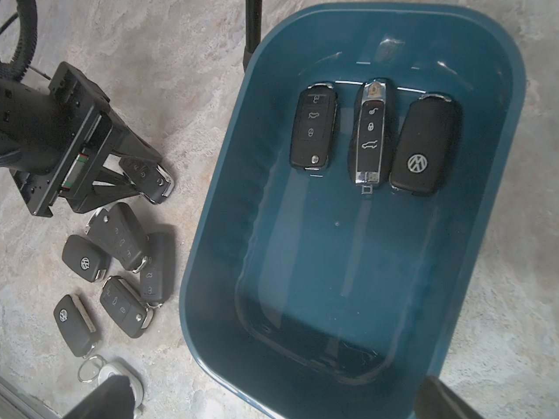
From one end to the other, the black car key @ column 314, row 126 is roughly 69mm.
A gripper closing on the black car key @ column 314, row 126 needs an opening of about 34mm.
Measured in 3D, the distance from the black car key @ column 314, row 126 to the black flip key @ column 369, row 154 is 51mm.
The black car key @ column 314, row 126 lies at roughly 241mm from the camera.
